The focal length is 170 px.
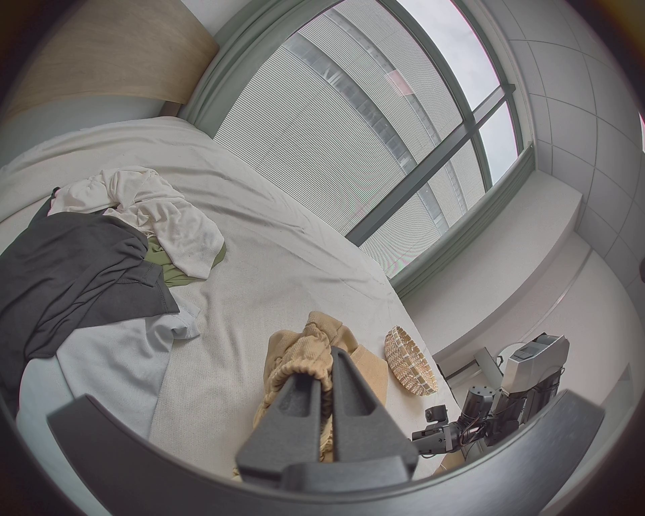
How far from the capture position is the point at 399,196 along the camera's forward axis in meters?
1.321

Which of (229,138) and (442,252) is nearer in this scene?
(229,138)

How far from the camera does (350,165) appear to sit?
3.858 ft

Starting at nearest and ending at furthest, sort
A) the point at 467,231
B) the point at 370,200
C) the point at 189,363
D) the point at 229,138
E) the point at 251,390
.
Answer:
the point at 189,363 → the point at 251,390 → the point at 229,138 → the point at 370,200 → the point at 467,231

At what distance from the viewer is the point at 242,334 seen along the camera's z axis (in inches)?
10.52

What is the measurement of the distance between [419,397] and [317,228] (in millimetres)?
944

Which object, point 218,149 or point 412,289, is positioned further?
point 412,289

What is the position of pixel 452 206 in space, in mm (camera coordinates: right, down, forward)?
(1275, -512, 1429)

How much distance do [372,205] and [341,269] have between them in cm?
86.0

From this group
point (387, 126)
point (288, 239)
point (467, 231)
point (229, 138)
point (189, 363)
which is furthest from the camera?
point (467, 231)

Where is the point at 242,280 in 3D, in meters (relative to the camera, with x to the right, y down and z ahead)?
(-0.171, 0.048, 0.349)

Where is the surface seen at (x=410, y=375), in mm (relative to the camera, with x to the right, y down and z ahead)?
(257, 344, 413)

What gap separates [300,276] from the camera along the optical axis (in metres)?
0.518

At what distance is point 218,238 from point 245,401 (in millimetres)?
314

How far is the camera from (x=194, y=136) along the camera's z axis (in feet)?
2.037

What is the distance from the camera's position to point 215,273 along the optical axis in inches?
12.21

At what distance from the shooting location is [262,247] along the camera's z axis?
1.582 feet

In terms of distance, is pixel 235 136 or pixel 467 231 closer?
pixel 235 136

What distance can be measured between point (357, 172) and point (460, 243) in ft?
4.594

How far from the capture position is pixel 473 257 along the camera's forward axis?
5.119 ft

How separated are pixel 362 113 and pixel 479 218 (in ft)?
5.244

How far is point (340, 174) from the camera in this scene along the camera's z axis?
120.0 cm

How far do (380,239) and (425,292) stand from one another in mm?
918
